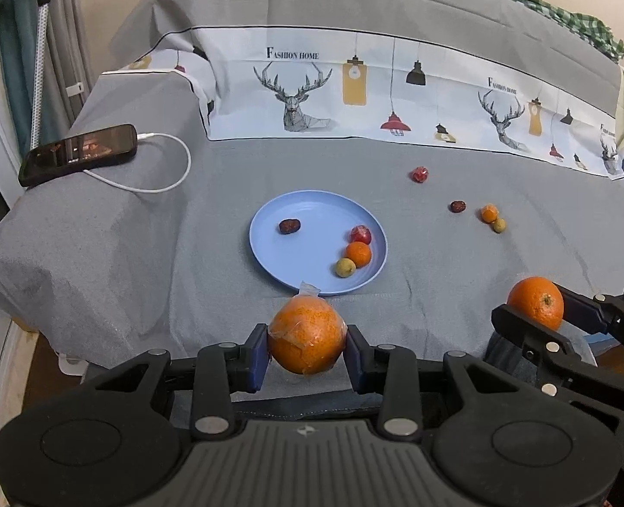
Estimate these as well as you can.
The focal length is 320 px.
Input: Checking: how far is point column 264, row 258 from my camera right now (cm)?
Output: About 43.8 centimetres.
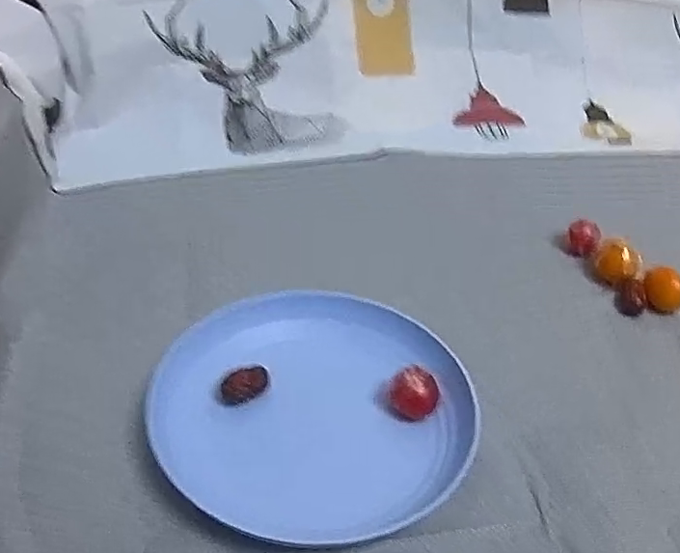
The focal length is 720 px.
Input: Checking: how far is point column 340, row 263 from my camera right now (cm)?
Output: About 56.4 centimetres.
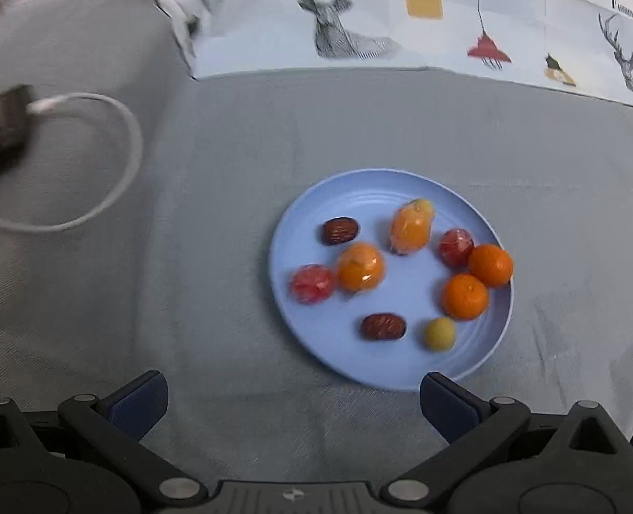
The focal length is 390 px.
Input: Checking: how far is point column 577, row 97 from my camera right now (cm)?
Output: About 48.9 centimetres.
